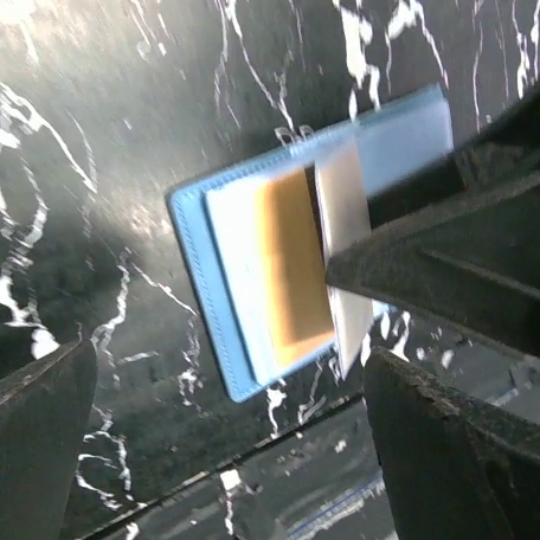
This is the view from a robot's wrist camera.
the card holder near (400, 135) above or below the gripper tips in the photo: Above
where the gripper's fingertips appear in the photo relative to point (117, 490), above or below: Above
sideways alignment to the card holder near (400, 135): Right by 85 mm
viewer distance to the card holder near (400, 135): 252 mm
